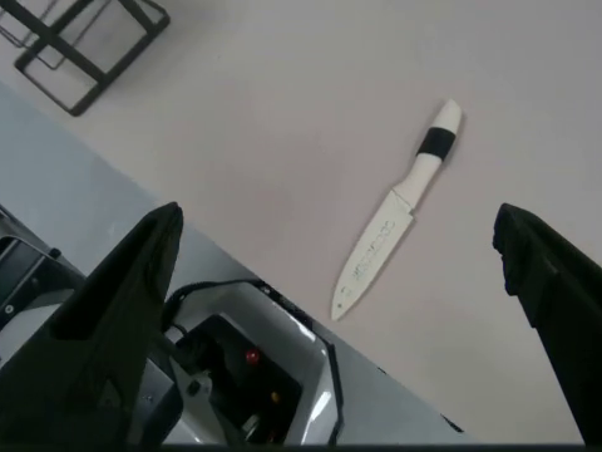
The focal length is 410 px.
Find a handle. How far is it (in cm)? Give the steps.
Pixel: (438, 139)
Edges: (404, 198), (459, 107)
Apparent size = sqrt((459 - 404)^2 + (198 - 107)^2) = 106 px
True size: about 8.6 cm
Distance = focal length * true size / apparent size = 410 * 8.6 / 106 = 33.3 cm
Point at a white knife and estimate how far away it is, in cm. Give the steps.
Pixel: (388, 225)
Edges: (331, 314), (461, 111)
Apparent size = sqrt((461 - 331)^2 + (314 - 111)^2) = 241 px
True size: about 19.1 cm
Distance = focal length * true size / apparent size = 410 * 19.1 / 241 = 32.5 cm
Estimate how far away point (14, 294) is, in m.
0.408
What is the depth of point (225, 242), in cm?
35.8
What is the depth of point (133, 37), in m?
0.434
